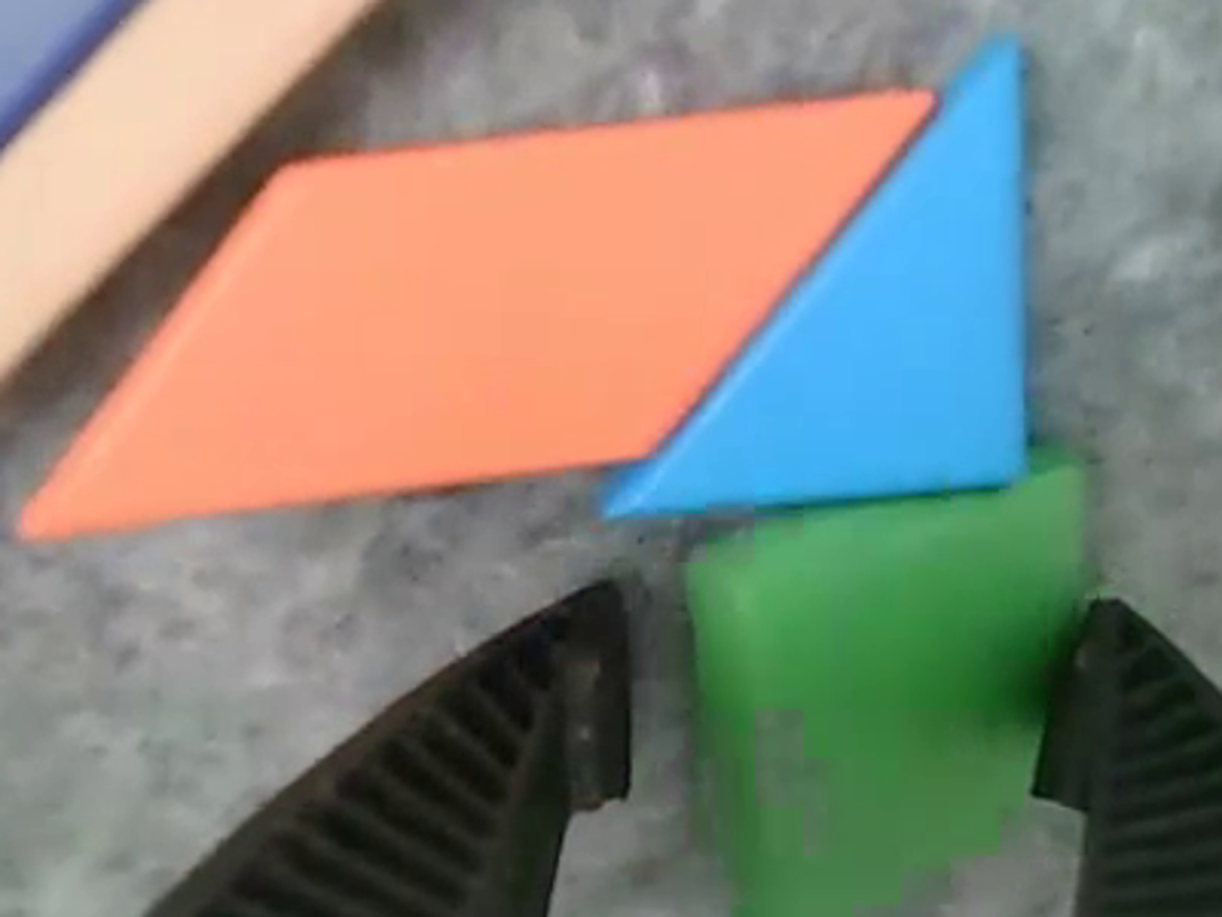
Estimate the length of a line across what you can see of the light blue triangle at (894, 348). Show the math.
True size ≈ 2.4 cm
Edges: (806, 274), (1026, 460)
Size in the image = √((1026 - 806)² + (460 - 274)²) = 288 px
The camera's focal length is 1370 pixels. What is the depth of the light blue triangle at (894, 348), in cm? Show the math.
Depth = focal length · true size / size in the image = 1370 · 2.4 / 288 = 11.4 cm
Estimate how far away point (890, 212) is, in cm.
10.3
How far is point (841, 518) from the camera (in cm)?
11.1
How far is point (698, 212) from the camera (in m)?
0.102
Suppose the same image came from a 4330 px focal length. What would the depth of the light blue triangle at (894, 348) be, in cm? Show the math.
Depth = focal length · true size / size in the image = 4330 · 2.4 / 288 = 36.1 cm
